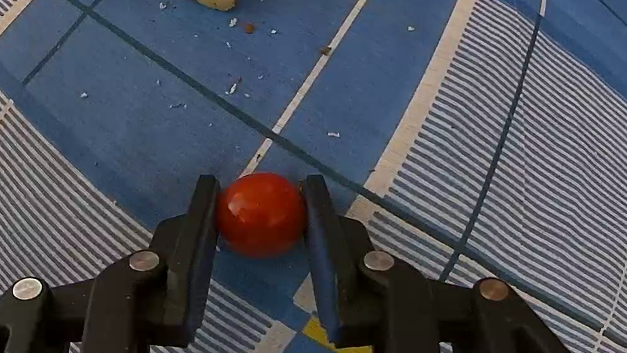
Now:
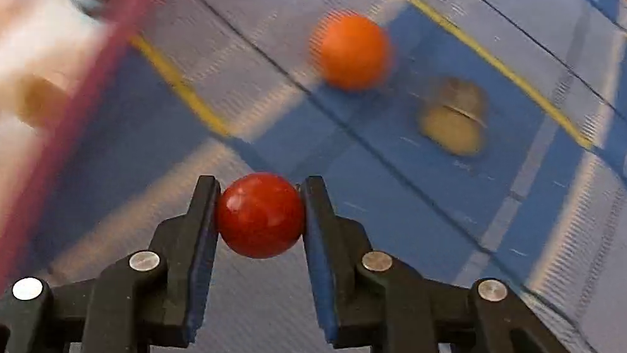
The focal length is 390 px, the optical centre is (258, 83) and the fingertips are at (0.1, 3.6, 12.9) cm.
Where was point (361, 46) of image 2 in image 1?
out of view
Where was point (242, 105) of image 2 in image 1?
out of view
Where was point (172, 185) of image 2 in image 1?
out of view
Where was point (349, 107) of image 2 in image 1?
out of view
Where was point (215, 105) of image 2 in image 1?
out of view
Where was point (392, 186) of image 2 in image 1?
[132, 63]
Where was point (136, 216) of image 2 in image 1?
out of view
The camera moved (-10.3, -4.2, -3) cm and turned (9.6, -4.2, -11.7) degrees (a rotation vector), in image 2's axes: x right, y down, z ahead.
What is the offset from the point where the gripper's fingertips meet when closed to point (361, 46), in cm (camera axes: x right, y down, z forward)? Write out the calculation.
Same point in image 1: out of view, so can't triangulate
Depth by eye ≈ 18.6 cm
Right of the camera ≈ 5.1 cm
Down from the camera ≈ -1.8 cm
From the fingertips = (right, down, depth) − fingertips = (5.1, -1.8, 18.6) − (0.1, 3.6, 12.9) = (5.0, -5.4, 5.7) cm
If I closed now, would that point be between the fingertips? no
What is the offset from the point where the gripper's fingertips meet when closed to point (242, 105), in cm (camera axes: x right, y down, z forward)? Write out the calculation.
Same point in image 1: out of view, so can't triangulate
Depth by eye ≈ 20.2 cm
Right of the camera = (x − centre x) × depth / focal length = (242 − 258) × 20.2 / 390 = -0.8 cm
Down from the camera = (y − centre y) × depth / focal length = (105 − 83) × 20.2 / 390 = 1.1 cm
From the fingertips = (right, down, depth) − fingertips = (-0.8, 1.1, 20.2) − (0.1, 3.6, 12.9) = (-0.9, -2.5, 7.3) cm
If I closed now, would that point be between the fingertips? no
